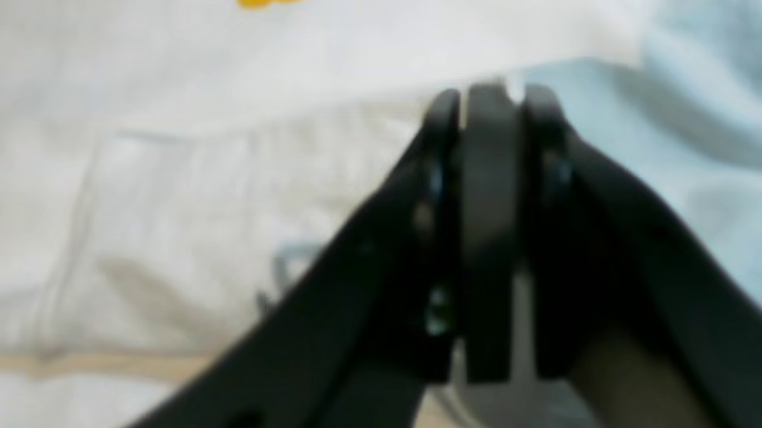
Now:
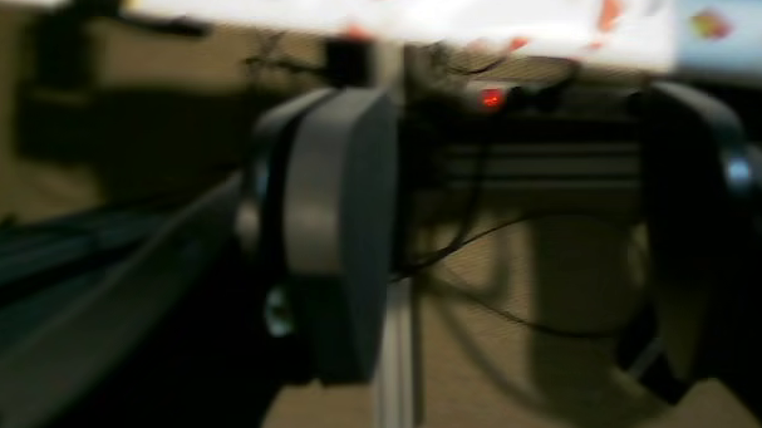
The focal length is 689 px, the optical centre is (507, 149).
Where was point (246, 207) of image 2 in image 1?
on the gripper
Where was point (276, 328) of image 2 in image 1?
on the gripper
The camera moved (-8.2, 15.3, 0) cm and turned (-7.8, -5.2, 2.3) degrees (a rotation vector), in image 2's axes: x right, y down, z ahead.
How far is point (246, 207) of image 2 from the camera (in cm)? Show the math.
In image 1: it moves with the camera, so can't triangulate
Depth ≈ 8.3 cm
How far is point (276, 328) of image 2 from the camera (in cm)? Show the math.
In image 1: it moves with the camera, so can't triangulate
Depth ≈ 8.8 cm
